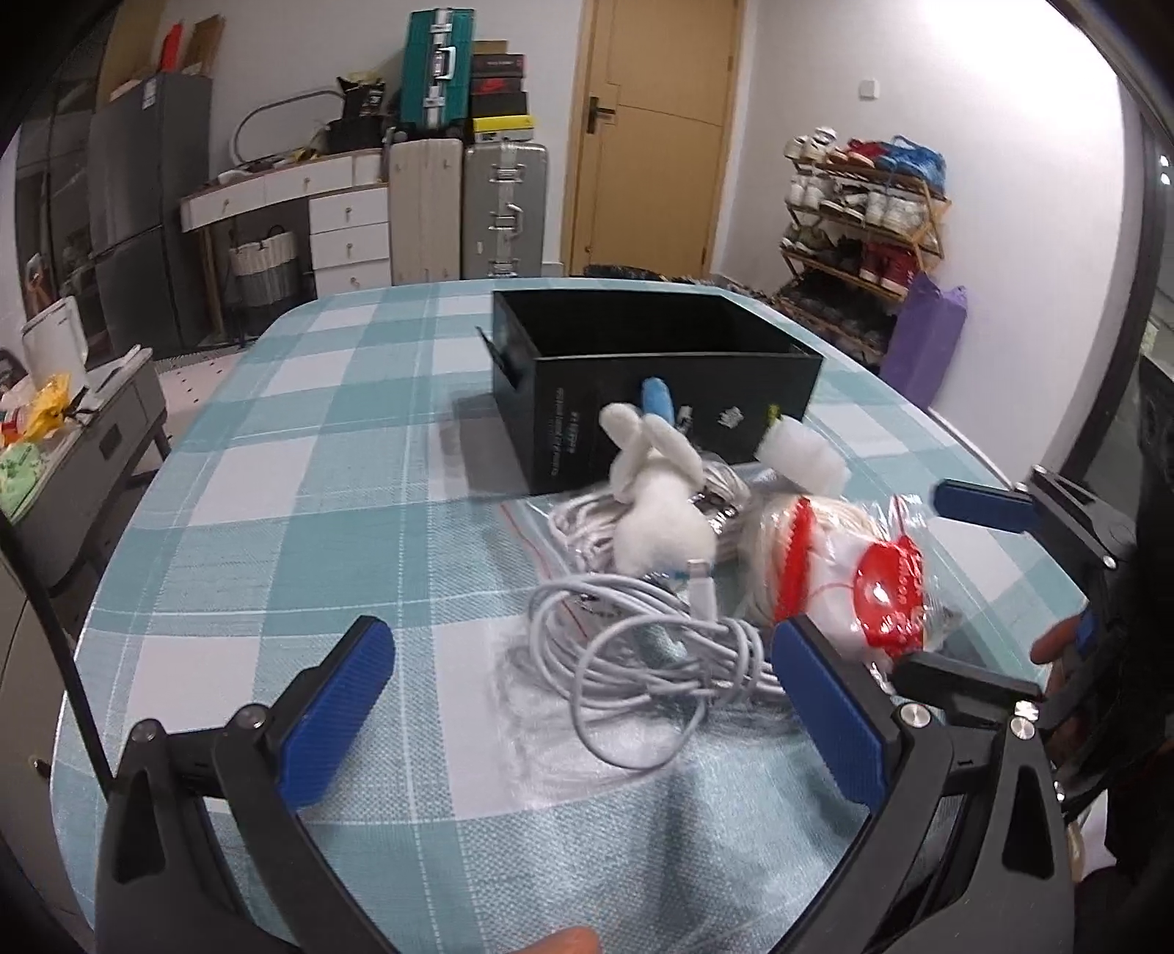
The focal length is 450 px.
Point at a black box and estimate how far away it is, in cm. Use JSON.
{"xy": [556, 379], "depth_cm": 18.4}
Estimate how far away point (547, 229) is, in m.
1.91
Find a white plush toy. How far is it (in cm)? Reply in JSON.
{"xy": [658, 472], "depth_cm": 19.4}
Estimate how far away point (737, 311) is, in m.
0.29
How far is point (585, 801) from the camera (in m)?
0.12
